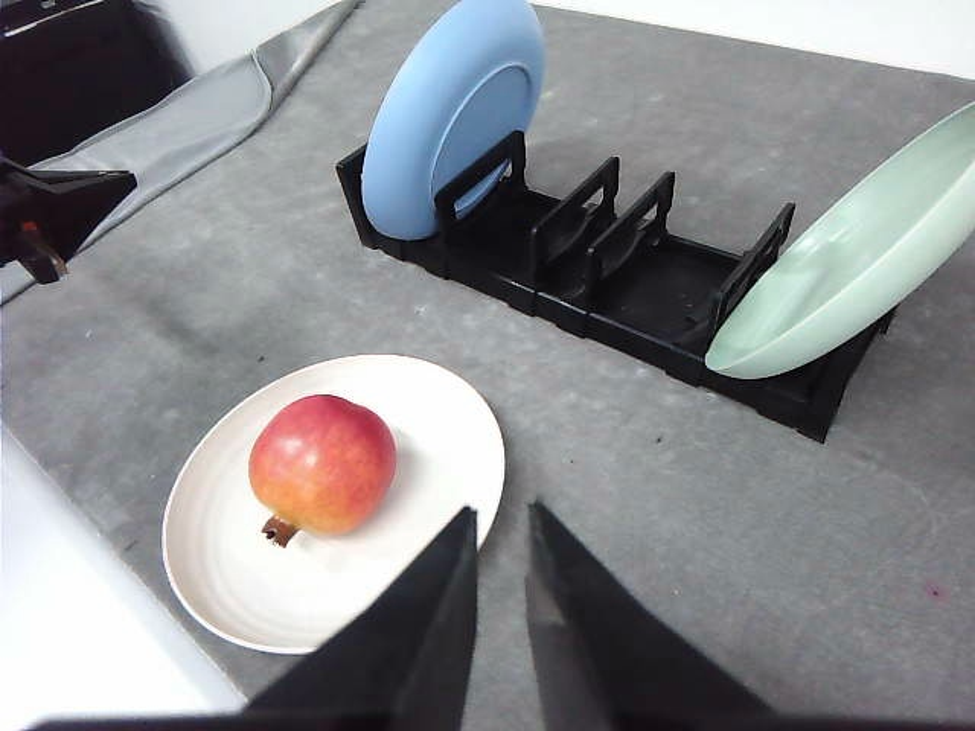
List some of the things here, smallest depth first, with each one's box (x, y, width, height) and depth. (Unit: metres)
white plate: [163, 355, 341, 298], 0.385 m
light green plate: [705, 104, 270, 275], 0.404 m
blue plate: [363, 0, 181, 241], 0.457 m
black dish rack: [337, 132, 557, 310], 0.520 m

